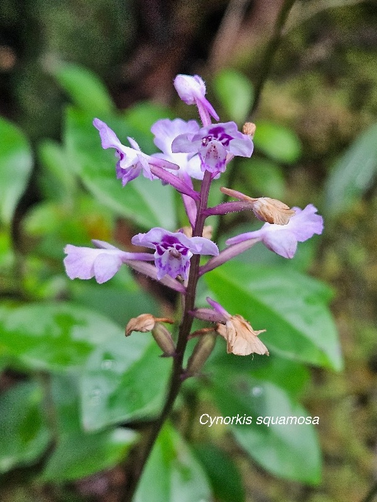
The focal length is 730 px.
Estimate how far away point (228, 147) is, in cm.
14.4
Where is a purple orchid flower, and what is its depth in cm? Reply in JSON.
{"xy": [286, 231], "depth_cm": 15.4}
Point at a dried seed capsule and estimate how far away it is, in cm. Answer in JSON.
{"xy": [164, 339], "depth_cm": 15.9}
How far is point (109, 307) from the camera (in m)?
0.254
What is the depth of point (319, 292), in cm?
20.6
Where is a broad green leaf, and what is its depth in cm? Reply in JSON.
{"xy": [281, 310], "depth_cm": 19.9}
